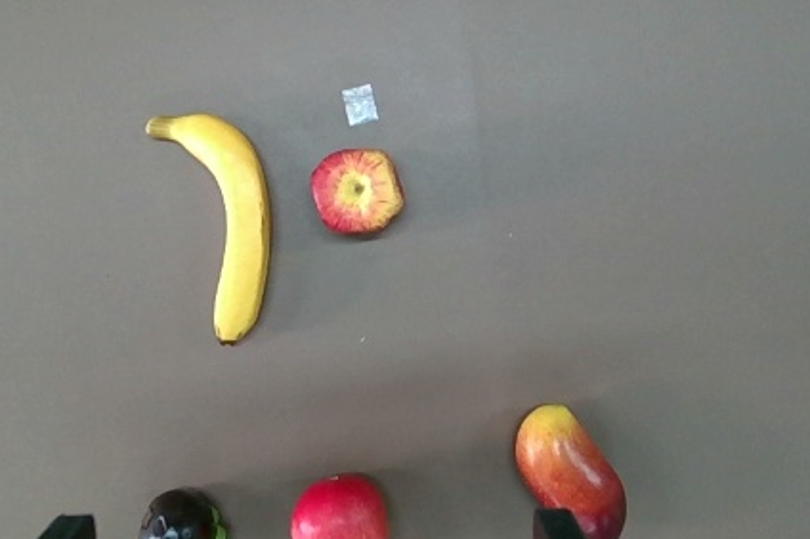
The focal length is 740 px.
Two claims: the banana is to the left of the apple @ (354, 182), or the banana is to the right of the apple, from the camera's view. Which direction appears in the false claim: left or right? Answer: right
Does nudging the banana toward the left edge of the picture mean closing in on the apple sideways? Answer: no
